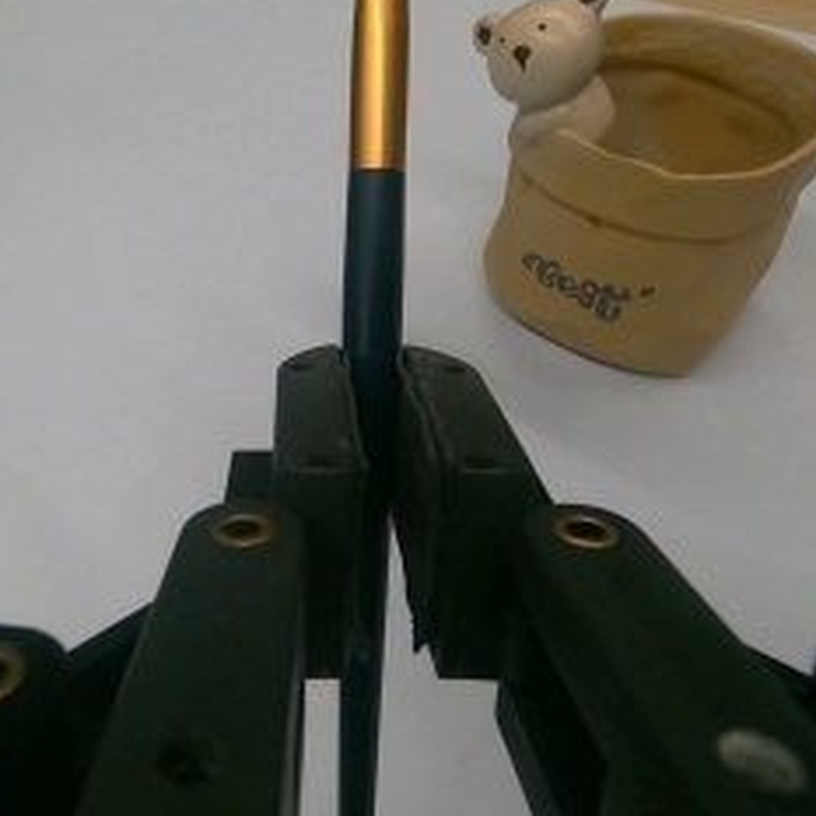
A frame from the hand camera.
Looking through the camera, the small pot at (667,222) is about 0.18 m away.
The span of the small pot at (667,222) from edge to edge is 0.07 m.
The actual distance between the small pot at (667,222) and the little bear at (541,57) is close to 0.05 m.
Between the pen at (376,187) and the little bear at (541,57), the one lying at greater depth is the little bear.
